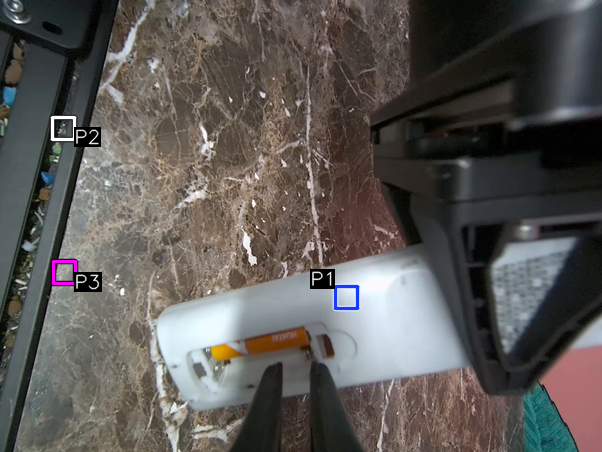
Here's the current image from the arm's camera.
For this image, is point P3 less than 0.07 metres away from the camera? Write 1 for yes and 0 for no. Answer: 0
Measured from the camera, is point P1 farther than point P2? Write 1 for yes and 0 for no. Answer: 0
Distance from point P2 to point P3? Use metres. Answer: 0.099
